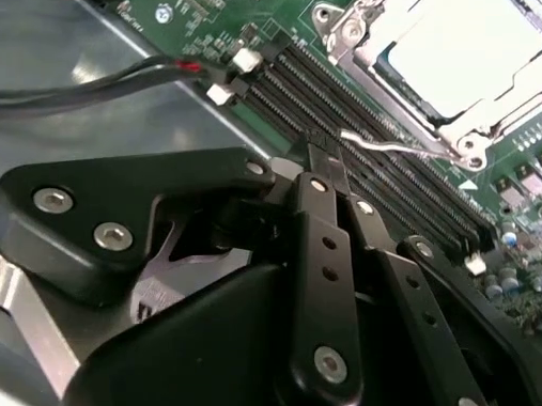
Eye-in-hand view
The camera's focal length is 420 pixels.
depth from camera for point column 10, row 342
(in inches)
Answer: 3.1 in.
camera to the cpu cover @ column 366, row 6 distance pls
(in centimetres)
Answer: 15.4 cm.
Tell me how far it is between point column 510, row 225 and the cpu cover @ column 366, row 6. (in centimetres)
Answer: 12.3 cm.
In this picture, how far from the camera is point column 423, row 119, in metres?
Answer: 0.174 m.
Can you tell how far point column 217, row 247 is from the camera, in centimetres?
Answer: 11.3 cm.
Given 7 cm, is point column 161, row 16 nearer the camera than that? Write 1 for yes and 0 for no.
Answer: 0
